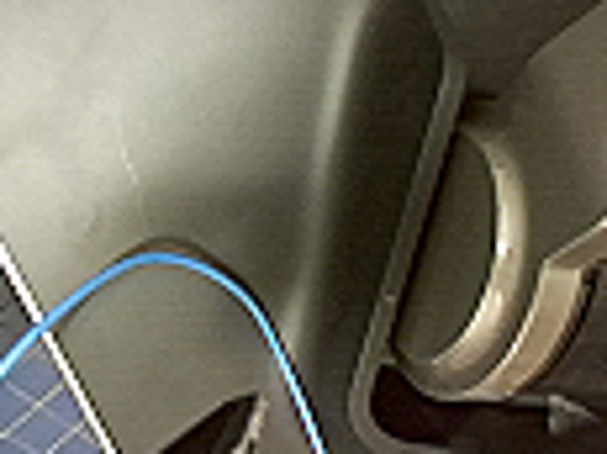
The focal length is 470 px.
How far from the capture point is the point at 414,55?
209 mm

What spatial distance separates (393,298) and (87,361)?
13.8cm

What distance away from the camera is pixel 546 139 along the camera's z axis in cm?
16.4

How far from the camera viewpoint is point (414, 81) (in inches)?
8.20

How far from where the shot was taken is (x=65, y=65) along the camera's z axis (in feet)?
0.635

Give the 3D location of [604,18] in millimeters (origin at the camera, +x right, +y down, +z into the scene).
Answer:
(99, -69, 151)

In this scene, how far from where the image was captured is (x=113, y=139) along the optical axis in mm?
203

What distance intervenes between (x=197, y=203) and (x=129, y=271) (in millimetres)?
42

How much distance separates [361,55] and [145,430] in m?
0.201

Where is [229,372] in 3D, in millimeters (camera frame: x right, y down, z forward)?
(-36, 71, 230)

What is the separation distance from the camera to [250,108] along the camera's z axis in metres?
0.215

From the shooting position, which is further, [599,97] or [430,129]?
[430,129]

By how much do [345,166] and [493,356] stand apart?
0.107 meters

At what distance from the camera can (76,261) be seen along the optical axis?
205 millimetres

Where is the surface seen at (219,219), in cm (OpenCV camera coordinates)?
(-3.9, -0.4, 22.0)

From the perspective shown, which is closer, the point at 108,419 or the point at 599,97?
the point at 599,97

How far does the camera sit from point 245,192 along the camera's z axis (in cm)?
22.1

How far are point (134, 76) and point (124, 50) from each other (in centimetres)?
1.1

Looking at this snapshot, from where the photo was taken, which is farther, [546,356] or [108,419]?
[108,419]

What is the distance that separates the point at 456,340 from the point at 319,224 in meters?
0.084

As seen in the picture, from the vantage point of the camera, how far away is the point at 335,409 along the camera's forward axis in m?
0.234
